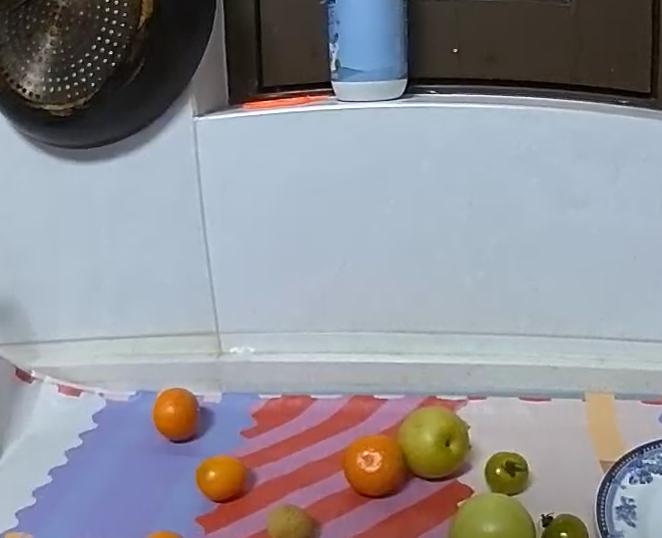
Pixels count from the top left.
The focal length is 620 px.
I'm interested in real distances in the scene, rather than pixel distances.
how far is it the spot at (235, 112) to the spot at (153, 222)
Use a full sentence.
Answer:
The real-world distance between the spot at (235, 112) and the spot at (153, 222) is approximately 11.5 centimetres.
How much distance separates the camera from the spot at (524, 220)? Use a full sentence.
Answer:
The estimated depth of the spot at (524, 220) from the camera is 45.6 centimetres.
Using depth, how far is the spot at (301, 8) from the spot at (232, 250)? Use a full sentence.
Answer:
The actual distance between the spot at (301, 8) and the spot at (232, 250) is close to 21.8 centimetres.
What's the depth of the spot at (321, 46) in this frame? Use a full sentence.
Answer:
In camera coordinates, the spot at (321, 46) has a depth of 50.9 centimetres.
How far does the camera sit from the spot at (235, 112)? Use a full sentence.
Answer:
The estimated depth of the spot at (235, 112) from the camera is 47.4 centimetres.
